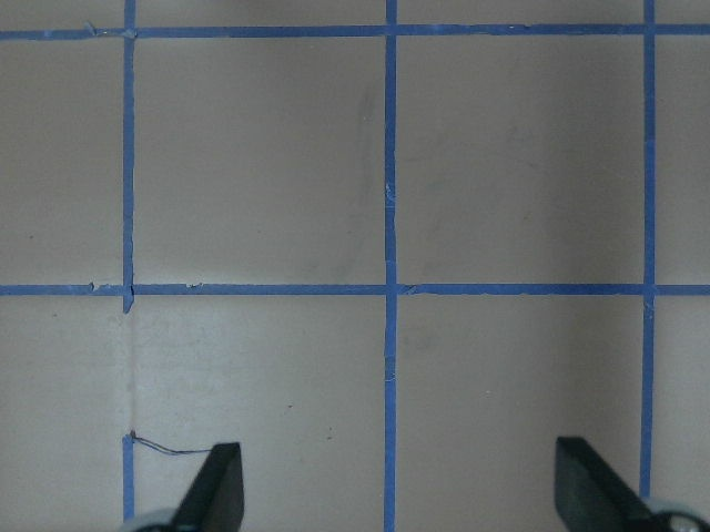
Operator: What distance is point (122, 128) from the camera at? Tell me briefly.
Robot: About 48.1 cm.
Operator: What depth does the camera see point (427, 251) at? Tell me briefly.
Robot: 48.0 cm or so.
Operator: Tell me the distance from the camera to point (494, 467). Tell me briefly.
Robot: Maybe 48.3 cm.
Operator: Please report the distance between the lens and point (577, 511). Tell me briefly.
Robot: Depth: 13.0 cm.
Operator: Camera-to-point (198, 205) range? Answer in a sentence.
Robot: That's 48.2 cm.
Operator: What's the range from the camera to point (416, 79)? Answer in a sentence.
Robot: I'd say 47.6 cm.
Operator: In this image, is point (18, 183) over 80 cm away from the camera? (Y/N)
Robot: N
